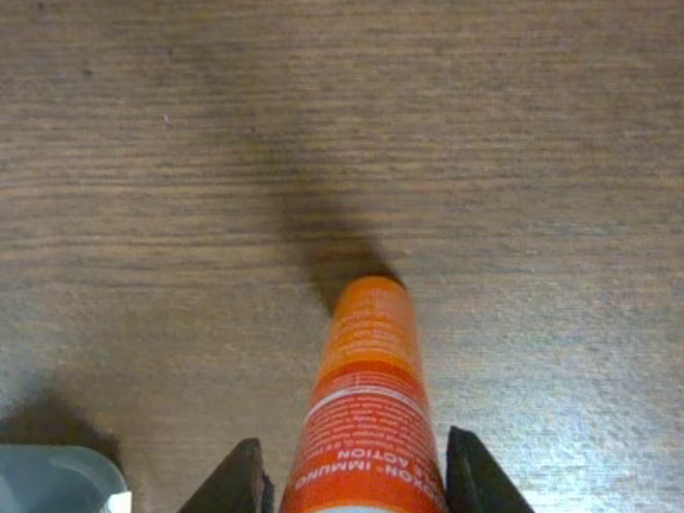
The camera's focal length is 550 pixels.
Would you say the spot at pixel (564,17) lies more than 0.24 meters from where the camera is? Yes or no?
no
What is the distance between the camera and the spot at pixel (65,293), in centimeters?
19.6 centimeters
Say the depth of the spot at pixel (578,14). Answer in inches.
6.9 inches
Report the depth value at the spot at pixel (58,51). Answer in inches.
7.1 inches
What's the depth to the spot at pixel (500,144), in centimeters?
18.2 centimeters
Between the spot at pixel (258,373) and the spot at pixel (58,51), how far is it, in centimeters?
12.9 centimeters
